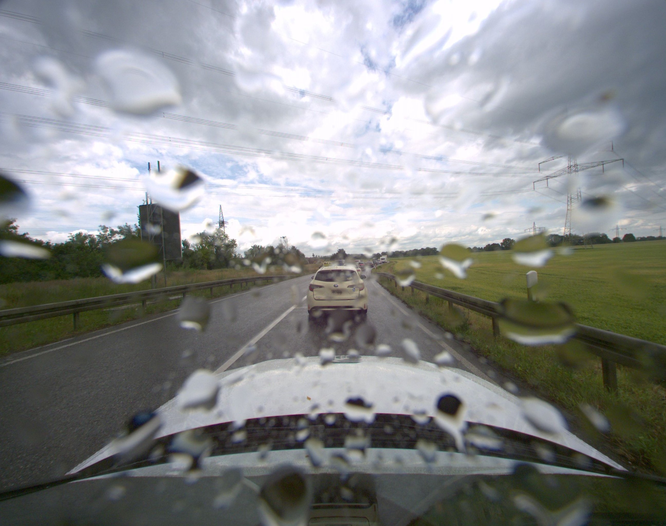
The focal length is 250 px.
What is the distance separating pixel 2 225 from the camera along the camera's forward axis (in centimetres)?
1026

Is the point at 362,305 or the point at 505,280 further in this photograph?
the point at 505,280

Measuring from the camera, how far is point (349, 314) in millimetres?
6556

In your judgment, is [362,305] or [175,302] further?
[175,302]

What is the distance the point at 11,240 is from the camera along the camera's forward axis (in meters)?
10.7

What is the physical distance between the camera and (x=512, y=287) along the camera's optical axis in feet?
60.1

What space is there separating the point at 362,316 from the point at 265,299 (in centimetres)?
571

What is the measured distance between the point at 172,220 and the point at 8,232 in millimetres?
7248

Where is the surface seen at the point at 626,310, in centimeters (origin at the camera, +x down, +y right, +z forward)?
(202, 1209, 1044)

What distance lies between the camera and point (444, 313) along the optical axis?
675 centimetres

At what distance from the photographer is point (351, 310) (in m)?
6.66

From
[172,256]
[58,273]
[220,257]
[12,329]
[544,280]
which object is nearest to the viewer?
[12,329]

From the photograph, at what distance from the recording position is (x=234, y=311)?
8.07 meters

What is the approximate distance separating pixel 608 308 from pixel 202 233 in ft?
264

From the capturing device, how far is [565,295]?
549 inches

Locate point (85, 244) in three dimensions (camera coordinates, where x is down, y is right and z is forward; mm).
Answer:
(-3124, -46400, 45870)

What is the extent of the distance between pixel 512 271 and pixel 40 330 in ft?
126

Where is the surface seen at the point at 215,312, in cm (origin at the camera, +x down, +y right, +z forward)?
(163, -396, 810)

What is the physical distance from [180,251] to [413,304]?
9.90 meters

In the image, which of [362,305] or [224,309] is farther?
[224,309]

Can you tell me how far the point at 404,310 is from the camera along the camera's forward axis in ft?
25.4

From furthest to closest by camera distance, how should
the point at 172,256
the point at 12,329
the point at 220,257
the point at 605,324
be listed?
1. the point at 220,257
2. the point at 172,256
3. the point at 605,324
4. the point at 12,329

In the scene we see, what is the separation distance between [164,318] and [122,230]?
53884mm
